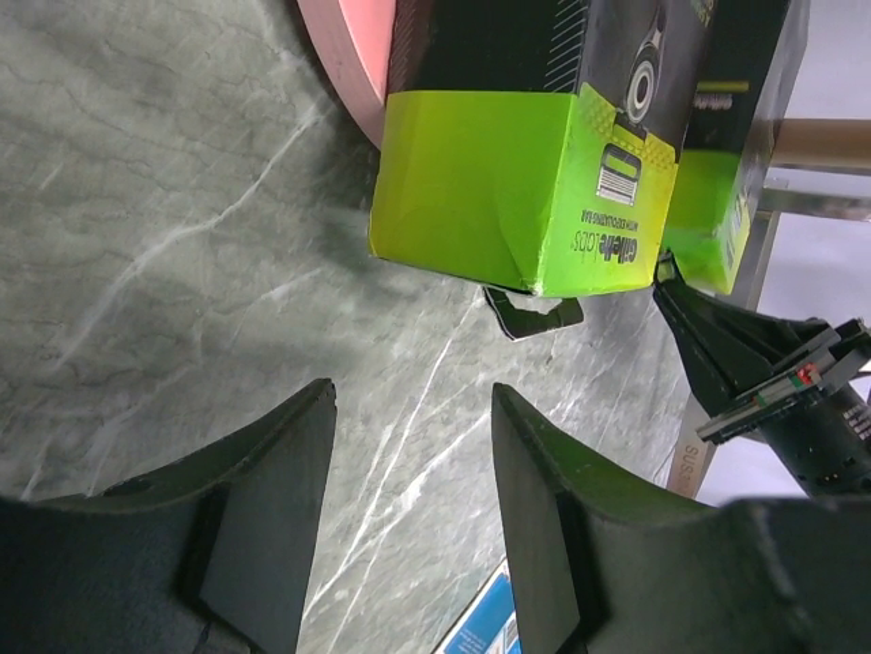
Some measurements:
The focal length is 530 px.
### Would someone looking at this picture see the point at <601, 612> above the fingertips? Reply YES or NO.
NO.

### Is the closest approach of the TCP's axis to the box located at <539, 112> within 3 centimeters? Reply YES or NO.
NO

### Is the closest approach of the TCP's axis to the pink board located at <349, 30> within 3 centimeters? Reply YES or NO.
NO

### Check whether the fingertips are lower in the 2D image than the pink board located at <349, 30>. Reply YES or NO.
YES.

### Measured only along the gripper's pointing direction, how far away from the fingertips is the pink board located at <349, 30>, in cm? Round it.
6 centimeters.

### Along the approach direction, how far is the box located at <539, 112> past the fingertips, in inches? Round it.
Close to 1 inch.

